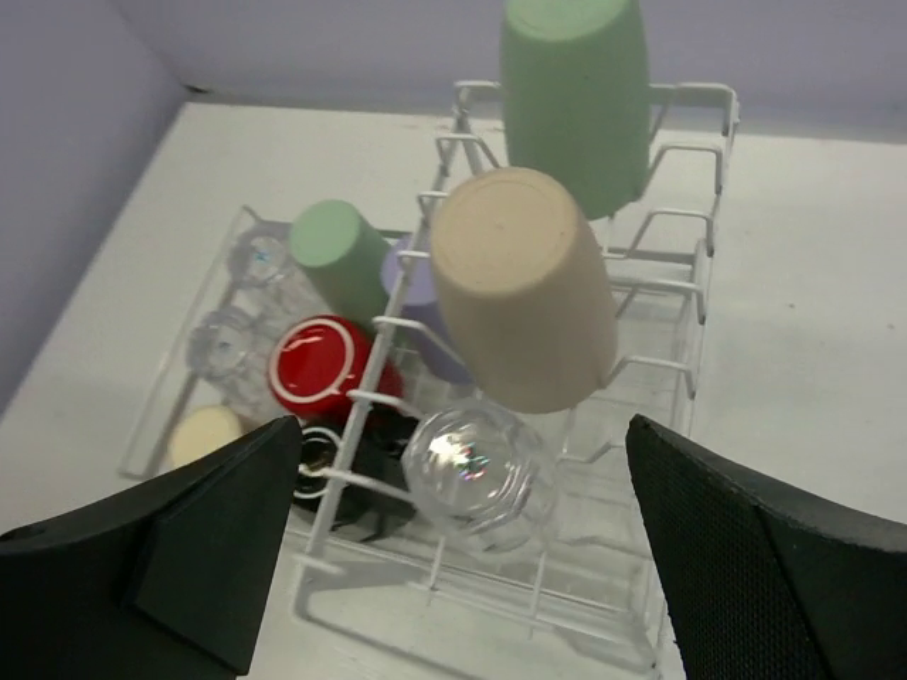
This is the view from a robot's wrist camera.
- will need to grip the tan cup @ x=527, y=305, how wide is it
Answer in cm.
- Best guess: 6.0 centimeters.
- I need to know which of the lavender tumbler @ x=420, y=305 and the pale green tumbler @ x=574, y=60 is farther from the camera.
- I think the lavender tumbler.
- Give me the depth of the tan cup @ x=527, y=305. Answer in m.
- I'd estimate 0.185 meters.
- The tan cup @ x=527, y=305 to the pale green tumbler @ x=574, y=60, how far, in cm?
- Around 10.8 centimeters.
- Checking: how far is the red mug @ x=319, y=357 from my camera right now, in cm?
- 42.5 centimeters or so.
